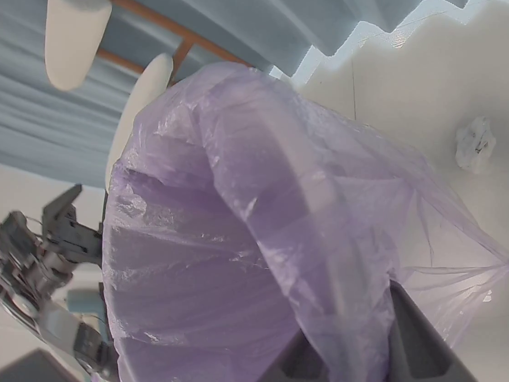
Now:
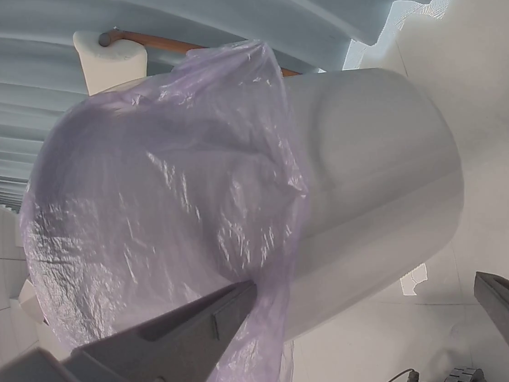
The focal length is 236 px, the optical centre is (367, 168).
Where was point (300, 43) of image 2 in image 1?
[261, 37]
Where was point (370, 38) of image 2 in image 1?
[328, 49]
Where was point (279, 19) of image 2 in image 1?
[247, 9]
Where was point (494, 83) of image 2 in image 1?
[428, 119]
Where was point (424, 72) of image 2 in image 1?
[369, 94]
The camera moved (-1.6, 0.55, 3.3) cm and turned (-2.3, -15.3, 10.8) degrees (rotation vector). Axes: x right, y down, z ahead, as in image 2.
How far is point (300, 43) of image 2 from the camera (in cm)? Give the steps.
In image 1: (261, 37)
Lens distortion: too large to triangulate
Estimated depth ≈ 65.2 cm
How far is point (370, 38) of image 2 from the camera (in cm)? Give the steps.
In image 1: (328, 49)
Lens distortion: too large to triangulate
Estimated depth ≈ 65.9 cm
